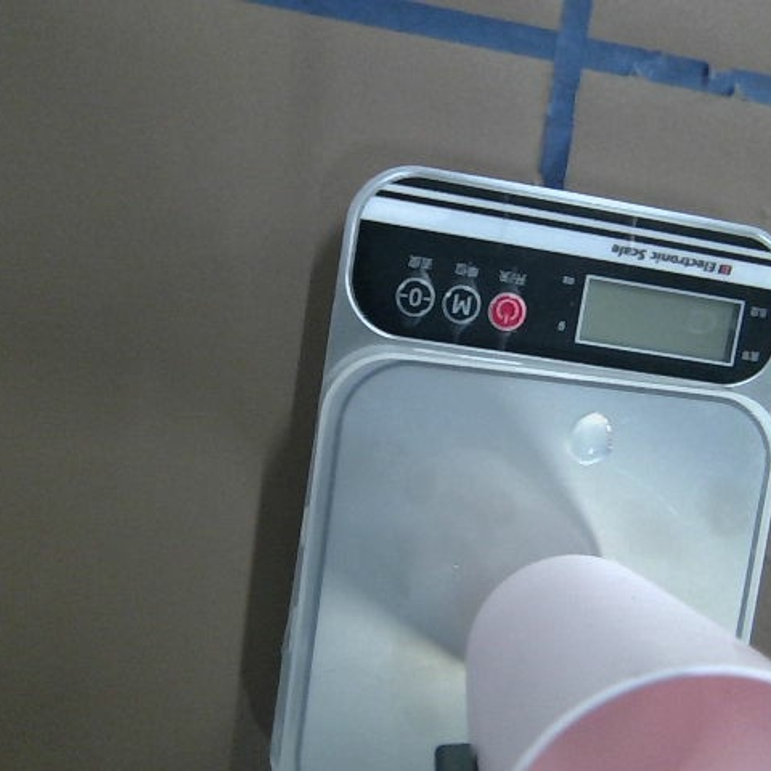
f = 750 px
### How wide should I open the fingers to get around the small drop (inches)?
The span of the small drop from edge to edge is 0.5 in.

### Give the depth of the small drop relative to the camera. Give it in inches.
The z-distance from the camera to the small drop is 9.0 in.

